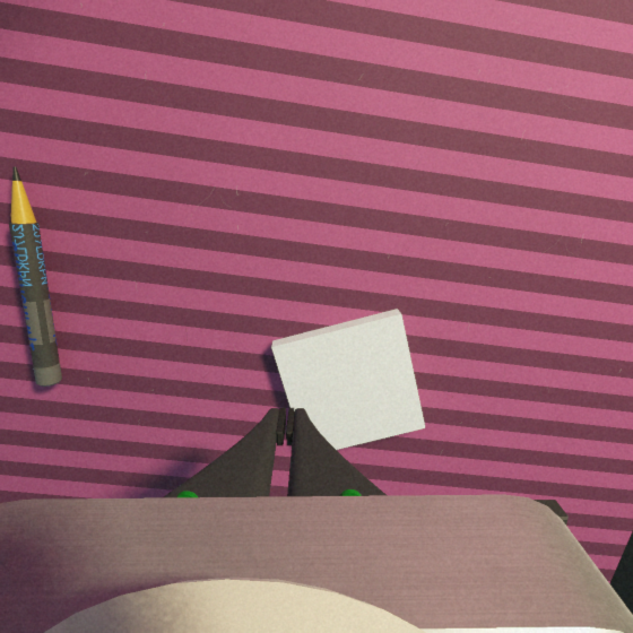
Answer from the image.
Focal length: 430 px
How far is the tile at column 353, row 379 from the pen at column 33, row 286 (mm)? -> 150 mm
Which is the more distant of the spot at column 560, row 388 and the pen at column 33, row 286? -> The spot at column 560, row 388
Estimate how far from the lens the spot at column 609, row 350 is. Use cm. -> 21.8 cm
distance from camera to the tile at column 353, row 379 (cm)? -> 20.9 cm
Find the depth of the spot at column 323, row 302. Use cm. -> 20.6 cm
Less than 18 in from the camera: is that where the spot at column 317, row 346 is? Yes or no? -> Yes
